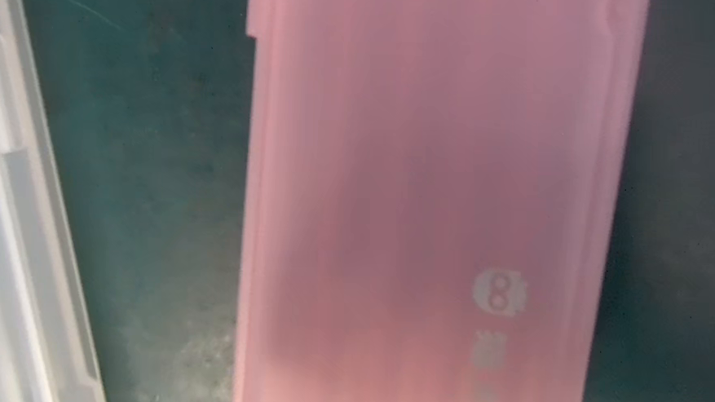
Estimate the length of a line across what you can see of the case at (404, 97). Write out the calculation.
Real size ≈ 8.5 cm
Opposite edges: (255, 77), (626, 129)
Size in pixels = √((626 − 255)² + (129 − 77)²) = 375 px
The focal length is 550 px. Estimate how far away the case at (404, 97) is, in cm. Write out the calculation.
Depth = focal length × real size / size in pixels = 550 × 8.5 / 375 = 12.5 cm
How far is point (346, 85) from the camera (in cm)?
12.2
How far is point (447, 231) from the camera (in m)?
0.123
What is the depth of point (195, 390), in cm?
14.3
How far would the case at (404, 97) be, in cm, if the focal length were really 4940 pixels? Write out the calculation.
Depth = focal length × real size / size in pixels = 4940 × 8.5 / 375 = 112.0 cm
